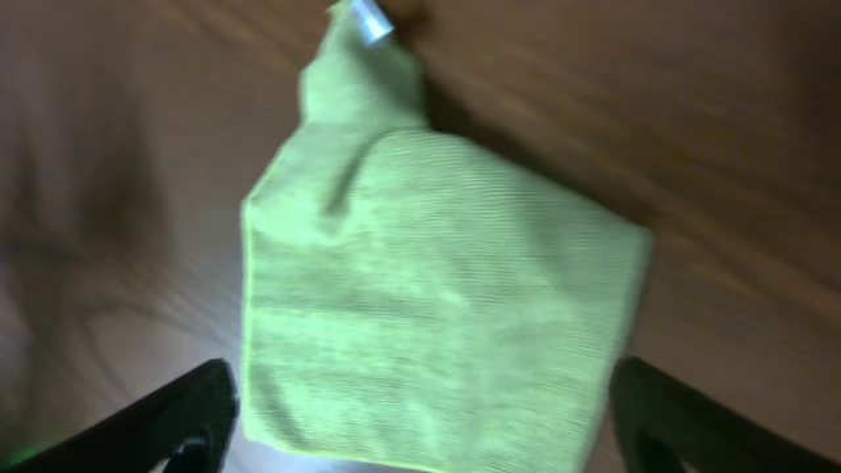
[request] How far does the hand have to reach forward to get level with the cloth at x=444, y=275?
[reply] Roughly 11.9 cm.
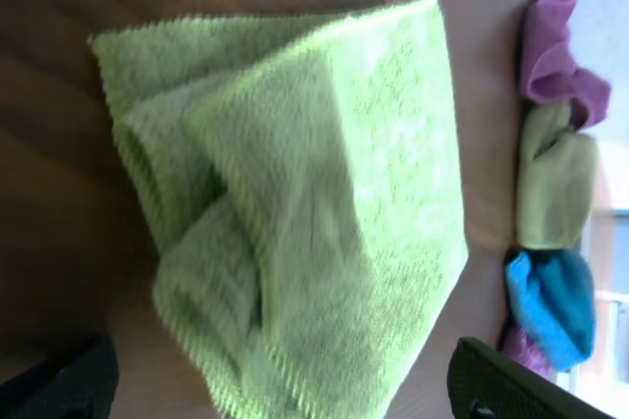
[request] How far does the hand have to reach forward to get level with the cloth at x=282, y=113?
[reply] Roughly 2.2 cm.
